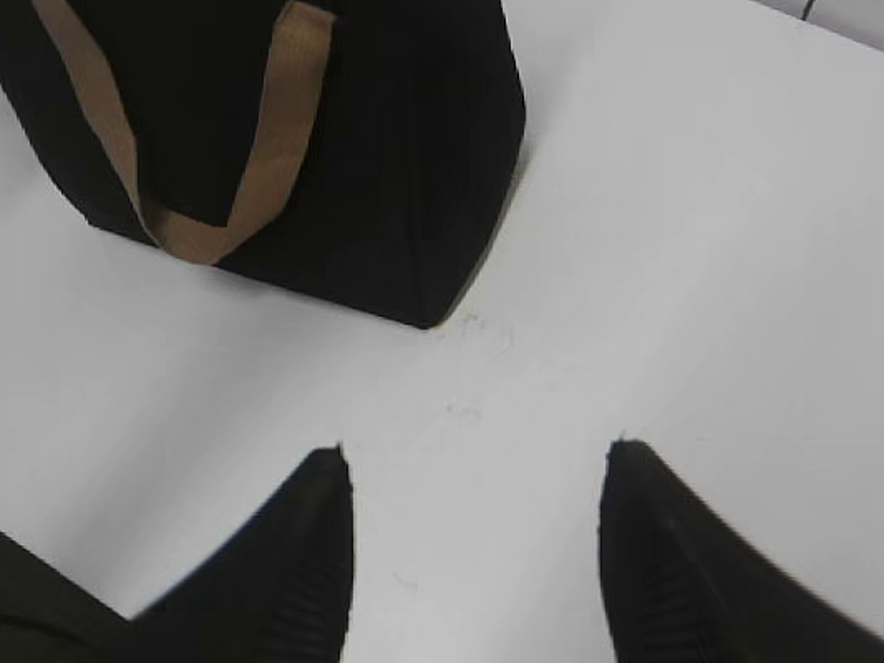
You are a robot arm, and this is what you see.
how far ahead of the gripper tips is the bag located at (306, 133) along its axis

300 mm.

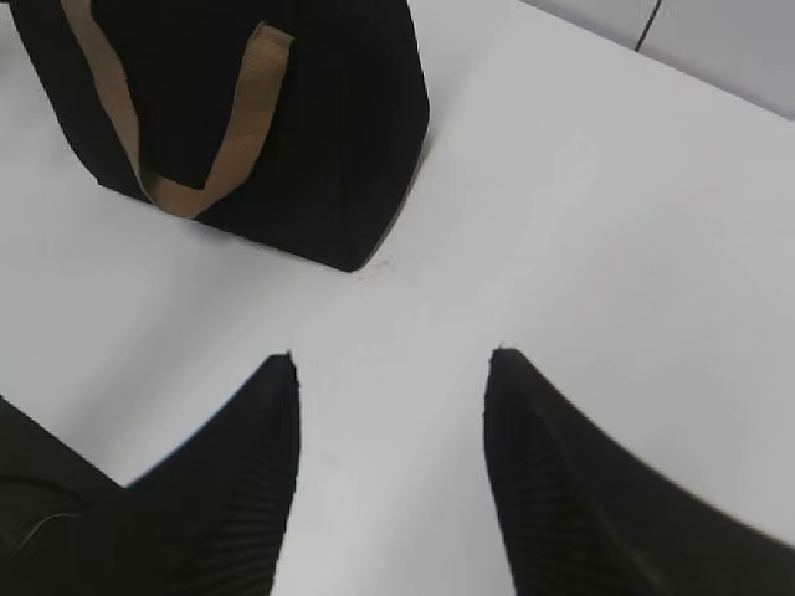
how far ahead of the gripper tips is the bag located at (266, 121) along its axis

297 mm.

